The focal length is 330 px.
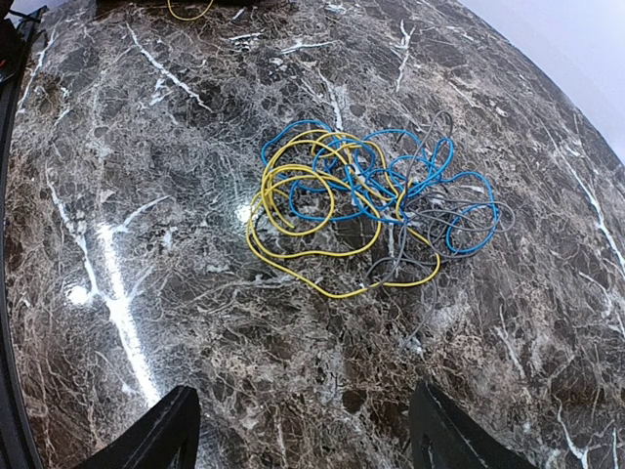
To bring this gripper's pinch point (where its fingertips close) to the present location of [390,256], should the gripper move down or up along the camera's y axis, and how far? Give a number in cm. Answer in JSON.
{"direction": "up", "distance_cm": 3.7}

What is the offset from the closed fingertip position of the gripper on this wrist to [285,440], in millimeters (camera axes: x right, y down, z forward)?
(-12, 77, 90)

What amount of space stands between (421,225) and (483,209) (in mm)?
65

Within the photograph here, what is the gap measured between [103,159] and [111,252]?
10.0 cm

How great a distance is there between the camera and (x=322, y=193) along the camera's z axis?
0.260 meters

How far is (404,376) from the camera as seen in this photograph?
7.99 inches

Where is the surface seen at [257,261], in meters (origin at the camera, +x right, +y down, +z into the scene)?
(-0.033, 0.018, 0.234)

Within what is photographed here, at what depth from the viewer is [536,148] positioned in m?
0.295

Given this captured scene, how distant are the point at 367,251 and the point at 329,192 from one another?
52mm

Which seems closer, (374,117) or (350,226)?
(350,226)

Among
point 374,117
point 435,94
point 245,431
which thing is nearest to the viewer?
point 245,431

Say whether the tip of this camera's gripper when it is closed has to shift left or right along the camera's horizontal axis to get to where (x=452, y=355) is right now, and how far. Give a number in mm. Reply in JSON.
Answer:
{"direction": "right", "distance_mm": 104}

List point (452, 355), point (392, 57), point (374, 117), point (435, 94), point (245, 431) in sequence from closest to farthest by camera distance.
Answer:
point (245, 431) → point (452, 355) → point (374, 117) → point (435, 94) → point (392, 57)

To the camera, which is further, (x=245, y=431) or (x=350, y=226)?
(x=350, y=226)

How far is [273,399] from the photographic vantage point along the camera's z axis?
0.640ft

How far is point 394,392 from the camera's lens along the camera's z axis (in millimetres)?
198

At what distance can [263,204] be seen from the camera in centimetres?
25.2

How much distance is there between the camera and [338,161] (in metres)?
0.272

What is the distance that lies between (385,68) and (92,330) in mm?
375

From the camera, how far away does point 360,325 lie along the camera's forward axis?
0.713 ft

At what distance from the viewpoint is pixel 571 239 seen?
250mm

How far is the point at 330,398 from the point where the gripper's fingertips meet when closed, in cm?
11.6

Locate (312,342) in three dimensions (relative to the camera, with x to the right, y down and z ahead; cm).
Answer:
(0.6, 7.0, 21.2)

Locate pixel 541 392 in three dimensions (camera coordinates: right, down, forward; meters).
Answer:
(0.184, 0.121, 0.194)

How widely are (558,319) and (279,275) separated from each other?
0.234 meters

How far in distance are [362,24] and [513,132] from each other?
0.232 m

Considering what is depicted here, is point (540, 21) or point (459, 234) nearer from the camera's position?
point (459, 234)
